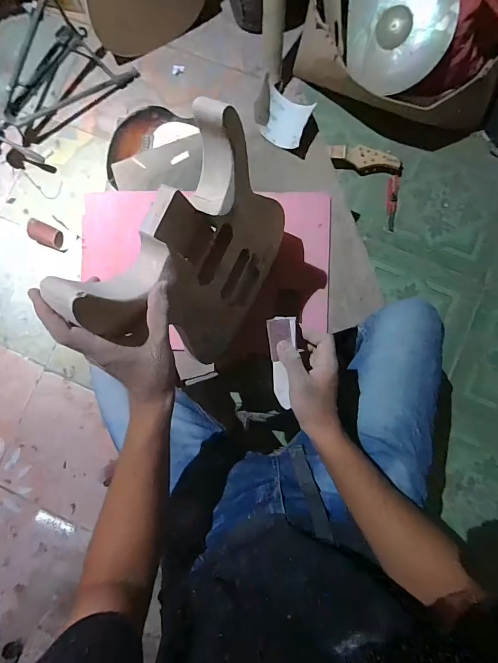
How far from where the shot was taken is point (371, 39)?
0.941 m

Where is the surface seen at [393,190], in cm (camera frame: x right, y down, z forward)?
(46.0, -44.9, 110.5)

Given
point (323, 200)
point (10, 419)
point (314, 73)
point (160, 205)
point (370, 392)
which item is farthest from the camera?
point (10, 419)

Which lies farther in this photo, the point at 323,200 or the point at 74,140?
the point at 74,140

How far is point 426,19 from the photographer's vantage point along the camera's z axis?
876 millimetres

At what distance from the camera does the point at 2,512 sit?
3.670 feet

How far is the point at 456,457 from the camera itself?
1024mm

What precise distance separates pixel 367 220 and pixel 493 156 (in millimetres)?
425

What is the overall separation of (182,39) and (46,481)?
155.3cm

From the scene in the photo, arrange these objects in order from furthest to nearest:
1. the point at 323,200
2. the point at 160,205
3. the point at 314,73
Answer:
1. the point at 314,73
2. the point at 323,200
3. the point at 160,205

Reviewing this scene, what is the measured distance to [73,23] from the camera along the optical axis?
1.110m

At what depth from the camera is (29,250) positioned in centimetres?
118.4

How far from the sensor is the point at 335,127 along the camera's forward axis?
113.0 cm

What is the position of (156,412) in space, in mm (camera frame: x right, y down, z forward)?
(-98, 87, 369)

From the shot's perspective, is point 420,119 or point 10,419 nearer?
point 420,119

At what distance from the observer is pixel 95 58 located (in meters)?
1.189

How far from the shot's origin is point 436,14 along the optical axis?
86.3cm

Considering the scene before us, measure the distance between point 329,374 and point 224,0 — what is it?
4.783 feet

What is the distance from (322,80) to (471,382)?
1.001 metres

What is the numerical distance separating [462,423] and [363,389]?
0.728 meters

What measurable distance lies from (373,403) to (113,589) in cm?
41.2

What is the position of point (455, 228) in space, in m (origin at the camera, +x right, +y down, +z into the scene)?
(0.647, -0.322, 1.087)
